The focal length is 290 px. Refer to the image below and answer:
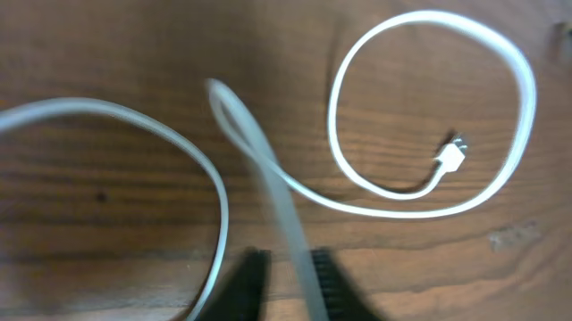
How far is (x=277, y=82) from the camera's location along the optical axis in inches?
5.48

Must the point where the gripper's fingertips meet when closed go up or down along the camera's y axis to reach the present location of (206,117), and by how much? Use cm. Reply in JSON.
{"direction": "up", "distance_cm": 5.2}

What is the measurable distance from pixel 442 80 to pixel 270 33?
0.434ft

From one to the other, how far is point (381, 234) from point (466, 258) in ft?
0.289

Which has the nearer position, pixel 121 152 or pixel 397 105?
pixel 121 152

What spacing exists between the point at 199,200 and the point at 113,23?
75mm

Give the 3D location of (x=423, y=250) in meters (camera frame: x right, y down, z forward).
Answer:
(0.086, 0.057, 0.184)

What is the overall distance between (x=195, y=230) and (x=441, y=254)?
163 millimetres

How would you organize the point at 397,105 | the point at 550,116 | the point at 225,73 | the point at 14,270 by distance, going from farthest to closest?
1. the point at 550,116
2. the point at 397,105
3. the point at 225,73
4. the point at 14,270

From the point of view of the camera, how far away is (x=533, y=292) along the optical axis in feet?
0.819

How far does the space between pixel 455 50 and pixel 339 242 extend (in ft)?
0.547

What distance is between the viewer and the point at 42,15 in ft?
0.320

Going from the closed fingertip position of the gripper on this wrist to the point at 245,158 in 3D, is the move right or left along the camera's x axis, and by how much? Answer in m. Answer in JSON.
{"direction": "left", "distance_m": 0.018}

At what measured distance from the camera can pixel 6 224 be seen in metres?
0.091

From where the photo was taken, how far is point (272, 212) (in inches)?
5.31

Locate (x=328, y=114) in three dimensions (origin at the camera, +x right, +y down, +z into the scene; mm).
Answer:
(21, -24, 153)

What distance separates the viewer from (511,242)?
0.774ft

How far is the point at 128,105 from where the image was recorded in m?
0.109

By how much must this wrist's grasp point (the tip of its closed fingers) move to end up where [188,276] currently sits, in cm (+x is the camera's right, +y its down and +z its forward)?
(-3.9, 1.3, 2.1)

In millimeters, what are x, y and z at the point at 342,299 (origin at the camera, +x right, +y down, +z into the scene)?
(12, 29, 62)

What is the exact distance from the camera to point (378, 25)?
173mm

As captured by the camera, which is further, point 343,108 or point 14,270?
point 343,108

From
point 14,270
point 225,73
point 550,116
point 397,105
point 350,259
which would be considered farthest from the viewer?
point 550,116

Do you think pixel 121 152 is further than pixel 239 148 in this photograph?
No

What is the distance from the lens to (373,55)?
0.170 metres

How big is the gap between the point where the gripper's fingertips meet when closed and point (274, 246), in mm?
40

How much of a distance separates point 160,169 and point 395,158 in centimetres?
13.0
